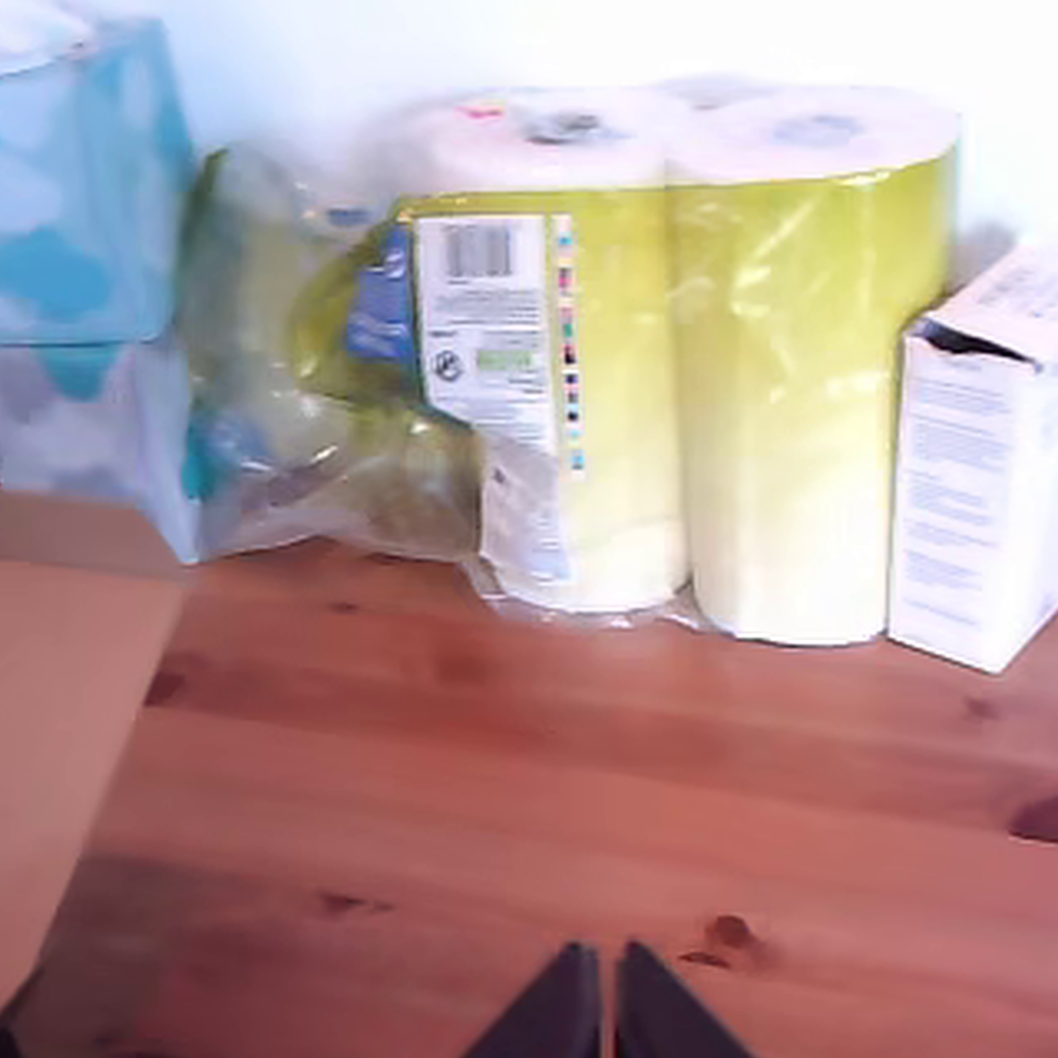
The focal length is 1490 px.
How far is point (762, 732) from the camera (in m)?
0.64
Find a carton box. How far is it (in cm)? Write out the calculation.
Location: (990, 543)
Edge pixels: (981, 668), (1011, 256)
Size in pixels = √((1011 − 981)² + (668 − 256)²) = 413 px
Physical size ≈ 17.4 cm
Distance from the camera = focal length × physical size ÷ size in pixels = 1490 × 17.4 ÷ 413 = 62.8 cm
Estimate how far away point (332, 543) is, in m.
0.80
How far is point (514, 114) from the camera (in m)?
0.66
